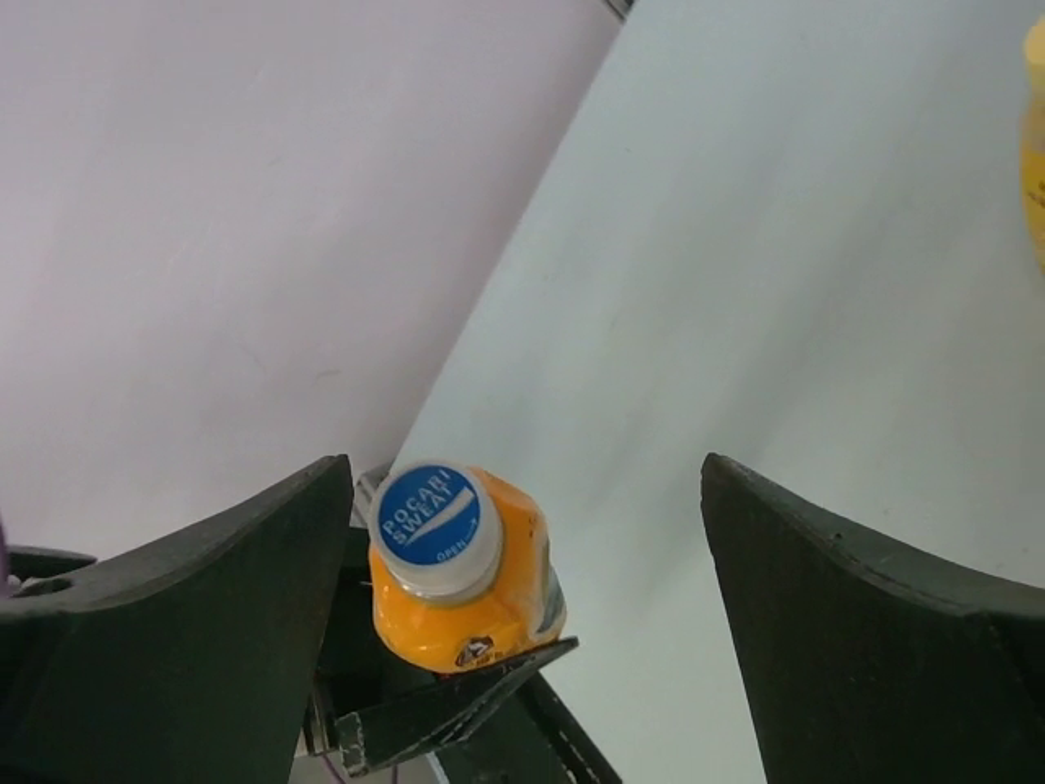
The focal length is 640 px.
Find the true width of the yellow bottle @ [466, 583]. 5.5 centimetres
Is the width of the dark blue label above 5.4 centimetres? True or false? false
What's the range from the camera to the yellow bottle @ [466, 583]? Around 16.4 centimetres.
